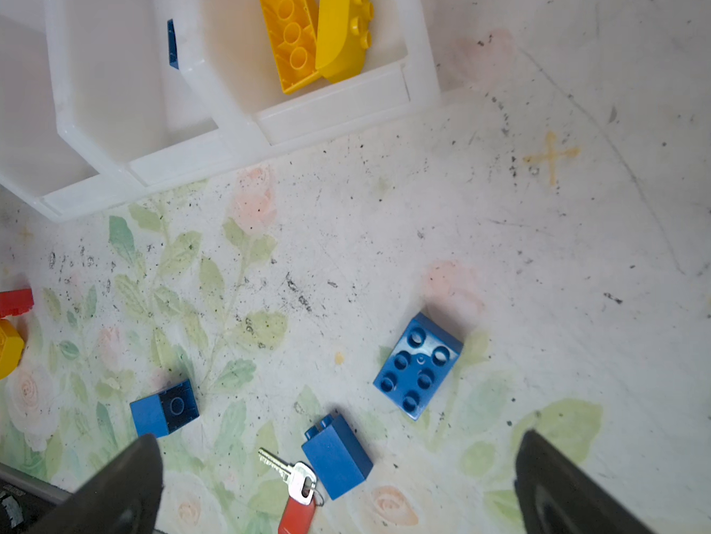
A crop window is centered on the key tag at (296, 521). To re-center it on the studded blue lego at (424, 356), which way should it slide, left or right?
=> right
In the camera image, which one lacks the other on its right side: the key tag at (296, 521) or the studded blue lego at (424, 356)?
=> the studded blue lego
